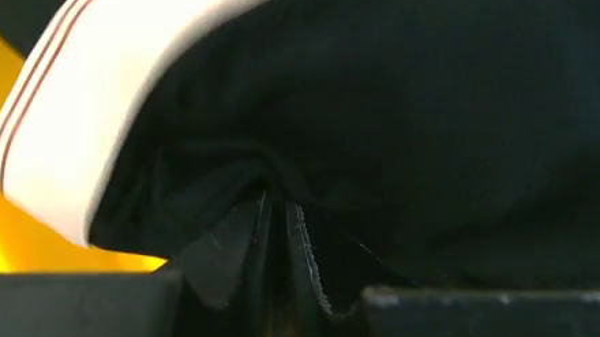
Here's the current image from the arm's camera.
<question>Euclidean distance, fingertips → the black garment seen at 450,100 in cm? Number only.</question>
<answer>5.3</answer>
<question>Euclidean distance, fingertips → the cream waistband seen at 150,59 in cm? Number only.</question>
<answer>5.9</answer>
